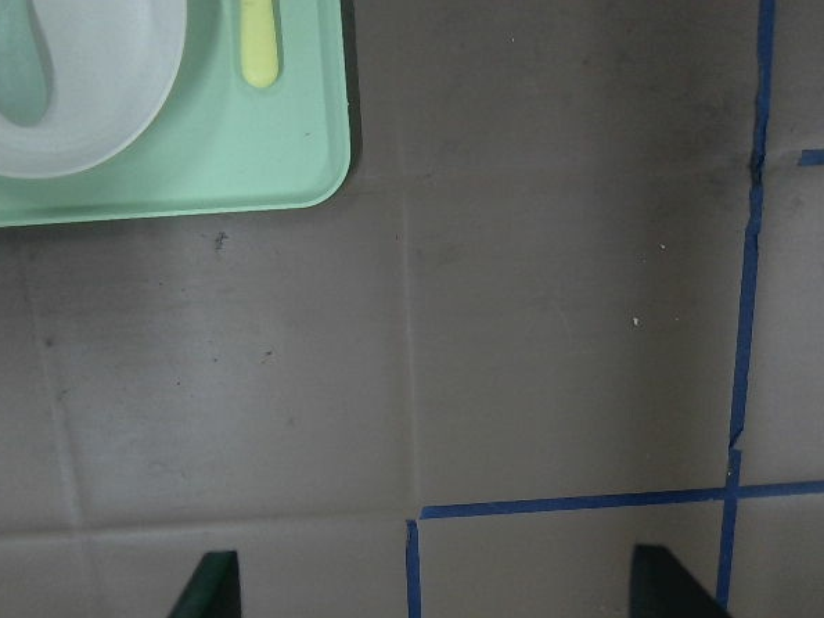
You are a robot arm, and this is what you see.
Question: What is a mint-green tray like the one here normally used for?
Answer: It is normally used for carrying or serving food and dishes.

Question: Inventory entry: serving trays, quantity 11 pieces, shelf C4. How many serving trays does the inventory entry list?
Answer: The entry lists 11 pieces.

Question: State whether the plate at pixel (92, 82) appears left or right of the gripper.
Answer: Left.

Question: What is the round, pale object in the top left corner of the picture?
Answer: It looks like a white plate or shallow bowl.

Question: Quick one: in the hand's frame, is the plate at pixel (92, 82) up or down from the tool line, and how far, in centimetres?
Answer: Up: 19cm.

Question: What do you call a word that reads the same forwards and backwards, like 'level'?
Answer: It is called a palindrome.

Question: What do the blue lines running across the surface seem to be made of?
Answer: They seem to be strips of blue adhesive tape.

